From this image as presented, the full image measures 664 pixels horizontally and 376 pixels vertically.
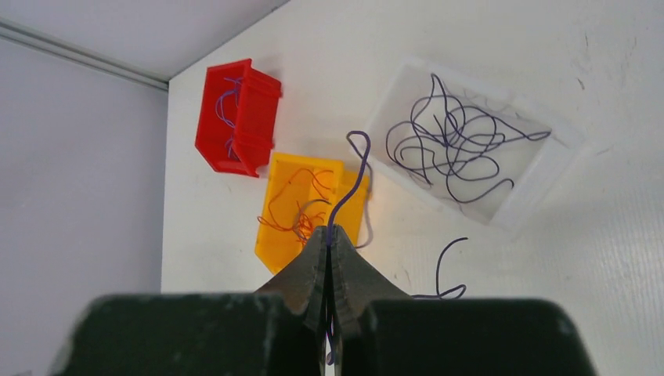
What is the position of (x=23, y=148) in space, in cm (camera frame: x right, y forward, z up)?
(-59.8, 66.2, 7.6)

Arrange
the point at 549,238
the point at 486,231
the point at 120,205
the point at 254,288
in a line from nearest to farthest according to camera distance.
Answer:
the point at 549,238 → the point at 486,231 → the point at 254,288 → the point at 120,205

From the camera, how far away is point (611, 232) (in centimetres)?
29.0

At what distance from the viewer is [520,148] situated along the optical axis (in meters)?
0.338

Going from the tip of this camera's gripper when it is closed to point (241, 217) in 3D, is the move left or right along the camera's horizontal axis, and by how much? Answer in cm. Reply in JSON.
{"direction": "left", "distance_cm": 15.4}

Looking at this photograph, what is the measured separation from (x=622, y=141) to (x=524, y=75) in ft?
0.358

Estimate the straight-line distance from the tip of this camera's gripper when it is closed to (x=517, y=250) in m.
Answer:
0.271

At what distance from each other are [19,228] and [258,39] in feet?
1.916

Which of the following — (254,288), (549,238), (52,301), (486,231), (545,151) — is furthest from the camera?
(52,301)

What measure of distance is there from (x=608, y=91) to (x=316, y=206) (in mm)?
355

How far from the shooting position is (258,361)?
0.094 feet

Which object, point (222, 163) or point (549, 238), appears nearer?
point (549, 238)

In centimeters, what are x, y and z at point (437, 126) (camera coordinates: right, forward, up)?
(12.9, 39.3, 7.1)

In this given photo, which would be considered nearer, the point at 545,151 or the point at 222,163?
the point at 545,151

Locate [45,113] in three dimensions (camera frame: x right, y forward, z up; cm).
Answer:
(-58.3, 69.6, 15.3)

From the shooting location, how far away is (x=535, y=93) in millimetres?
339

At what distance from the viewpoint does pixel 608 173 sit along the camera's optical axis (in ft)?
0.968

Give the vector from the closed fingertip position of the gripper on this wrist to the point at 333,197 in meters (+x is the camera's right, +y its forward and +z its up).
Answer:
(0.008, 0.238, 0.006)

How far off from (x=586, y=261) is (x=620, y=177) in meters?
0.080

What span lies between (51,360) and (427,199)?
2.557 feet

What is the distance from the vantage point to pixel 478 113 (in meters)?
0.366

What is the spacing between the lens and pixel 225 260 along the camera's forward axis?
2.050 feet

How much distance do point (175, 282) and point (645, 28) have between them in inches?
32.30

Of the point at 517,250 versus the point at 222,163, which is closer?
the point at 517,250

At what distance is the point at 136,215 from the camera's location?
806 mm

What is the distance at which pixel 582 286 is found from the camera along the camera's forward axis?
29.8cm

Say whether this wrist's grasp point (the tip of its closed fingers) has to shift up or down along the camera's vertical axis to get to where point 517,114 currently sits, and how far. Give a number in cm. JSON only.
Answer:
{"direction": "up", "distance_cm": 9.3}
